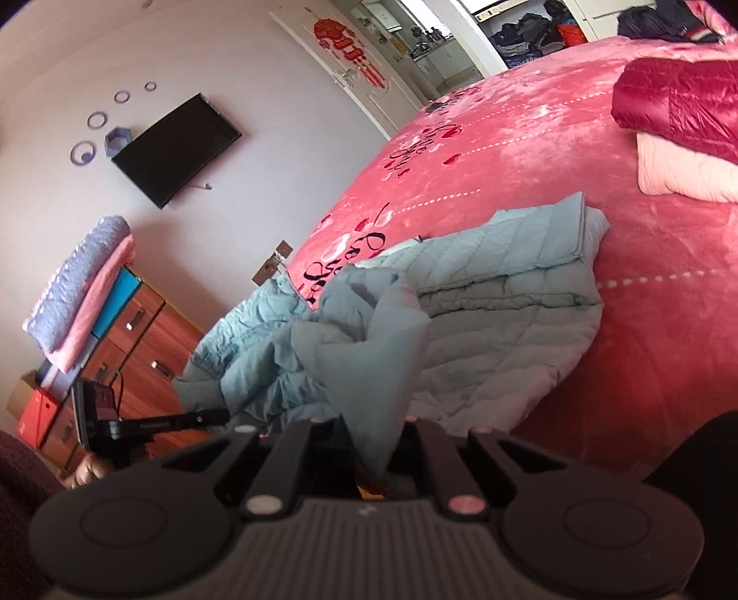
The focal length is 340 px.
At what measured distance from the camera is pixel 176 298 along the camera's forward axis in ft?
4.895

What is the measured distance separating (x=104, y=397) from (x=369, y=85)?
9.603 ft

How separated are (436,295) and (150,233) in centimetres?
156.1

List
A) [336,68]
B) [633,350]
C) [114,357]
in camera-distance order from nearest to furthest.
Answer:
[633,350] < [114,357] < [336,68]

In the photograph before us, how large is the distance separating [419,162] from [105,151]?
156.3 cm

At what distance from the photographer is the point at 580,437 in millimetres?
219

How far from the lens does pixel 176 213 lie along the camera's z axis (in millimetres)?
1501

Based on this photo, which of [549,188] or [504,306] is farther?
[549,188]

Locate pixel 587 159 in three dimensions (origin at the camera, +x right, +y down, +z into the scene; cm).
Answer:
(35.2, -26.0, 42.2)

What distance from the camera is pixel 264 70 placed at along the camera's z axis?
184.6cm

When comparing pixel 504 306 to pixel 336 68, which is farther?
pixel 336 68

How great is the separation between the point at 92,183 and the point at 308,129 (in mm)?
1448

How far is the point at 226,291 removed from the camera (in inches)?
66.27

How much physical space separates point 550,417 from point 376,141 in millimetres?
2702

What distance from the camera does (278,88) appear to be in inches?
75.42

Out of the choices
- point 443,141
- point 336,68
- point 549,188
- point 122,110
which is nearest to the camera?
point 549,188

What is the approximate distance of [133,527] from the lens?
4.2 cm

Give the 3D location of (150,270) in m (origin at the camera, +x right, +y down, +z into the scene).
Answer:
(-1.035, -0.246, 1.403)

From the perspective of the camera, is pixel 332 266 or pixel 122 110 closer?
pixel 332 266

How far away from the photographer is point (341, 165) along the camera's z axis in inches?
88.57

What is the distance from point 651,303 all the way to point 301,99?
2484 mm

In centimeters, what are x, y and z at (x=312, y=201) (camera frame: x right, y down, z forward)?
(-34.4, -76.6, 208.4)

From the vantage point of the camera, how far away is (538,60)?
1.011m
